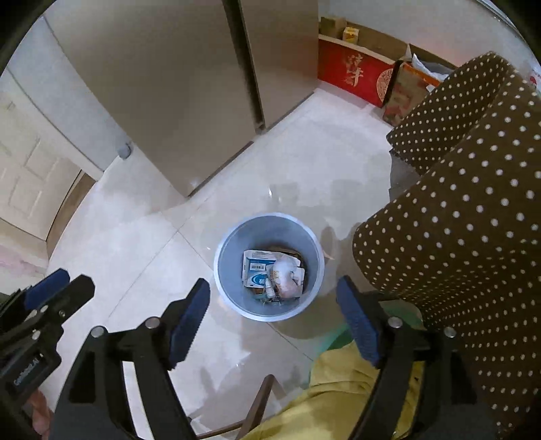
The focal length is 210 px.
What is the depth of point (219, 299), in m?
0.677
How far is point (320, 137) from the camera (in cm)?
86.8
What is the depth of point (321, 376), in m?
0.221
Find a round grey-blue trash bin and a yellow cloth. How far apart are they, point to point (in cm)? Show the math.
Round grey-blue trash bin: at (262, 231), depth ≈ 55.3 cm
Yellow cloth: at (337, 370), depth ≈ 20.9 cm
Gap in the image plane ≈ 20.2 cm
Depth gap = 55.3 − 20.9 = 34.4 cm
Distance = √(gap in the image plane² + depth gap²) = √(20.2² + 34.4²) = 39.9 cm
